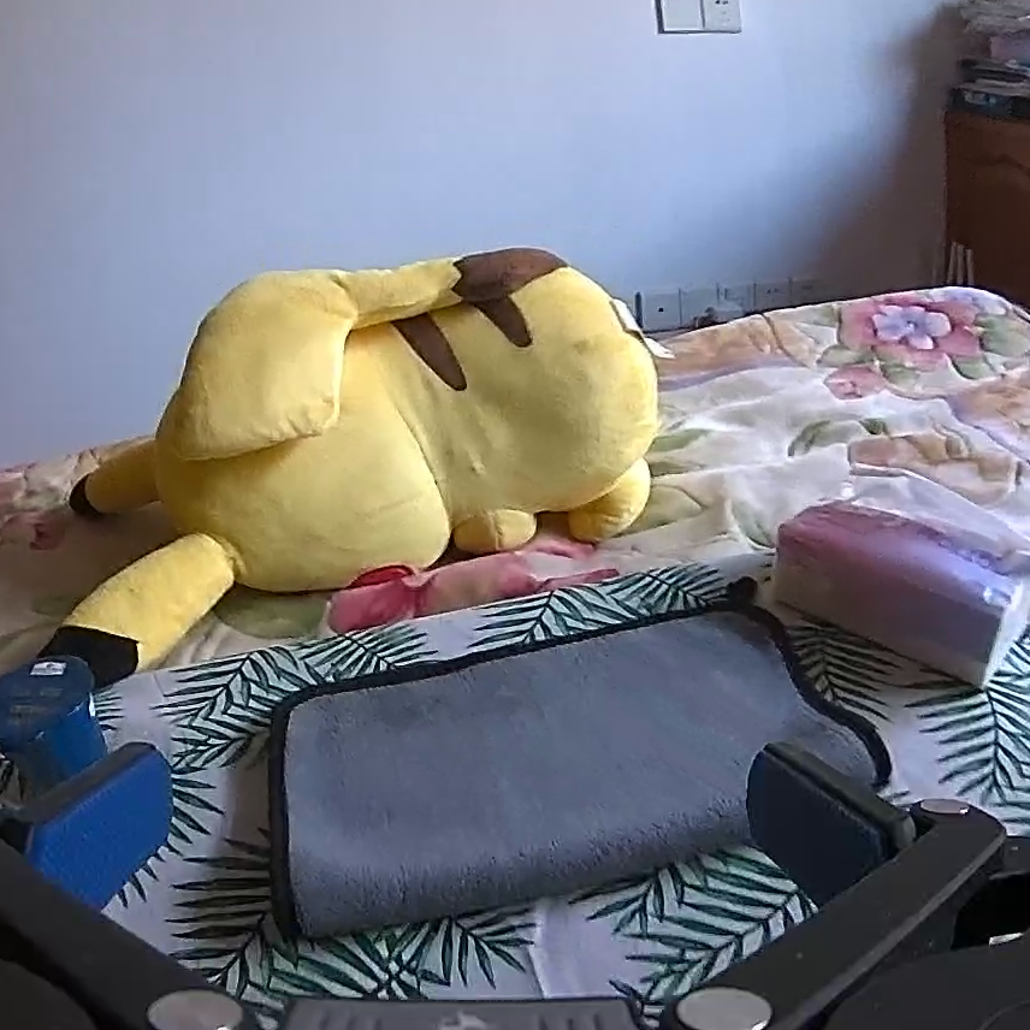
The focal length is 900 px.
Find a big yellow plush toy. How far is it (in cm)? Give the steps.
Location: (347, 424)
Edges: (280, 274), (367, 571)
Apparent size = √((367 - 280)² + (571 - 274)²) = 309 px
True size ≈ 22.1 cm
Depth = focal length × true size / apparent size = 900 × 22.1 / 309 = 64.4 cm
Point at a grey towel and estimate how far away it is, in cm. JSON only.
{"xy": [514, 776], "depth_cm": 42.8}
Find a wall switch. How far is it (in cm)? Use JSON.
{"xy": [681, 11], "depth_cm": 140.8}
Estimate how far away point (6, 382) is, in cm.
154.2
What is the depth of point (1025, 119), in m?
1.346
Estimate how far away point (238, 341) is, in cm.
57.9
